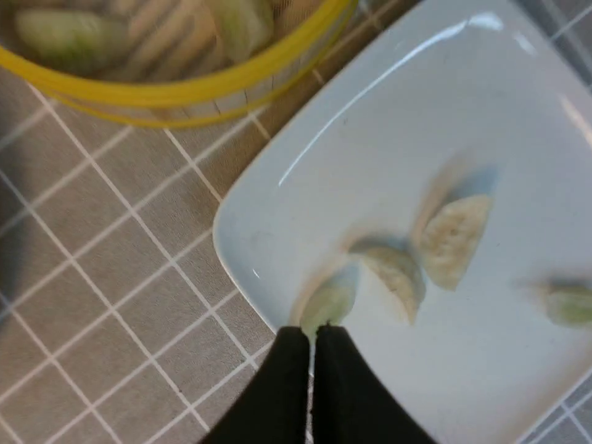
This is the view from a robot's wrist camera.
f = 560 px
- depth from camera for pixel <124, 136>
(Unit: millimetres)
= 335
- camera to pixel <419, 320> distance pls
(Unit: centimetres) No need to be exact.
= 34
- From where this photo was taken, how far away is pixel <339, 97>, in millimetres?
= 327
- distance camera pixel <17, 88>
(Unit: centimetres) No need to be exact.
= 33
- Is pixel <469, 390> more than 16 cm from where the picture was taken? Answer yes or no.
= Yes.
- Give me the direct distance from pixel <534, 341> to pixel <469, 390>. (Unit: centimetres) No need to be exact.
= 5
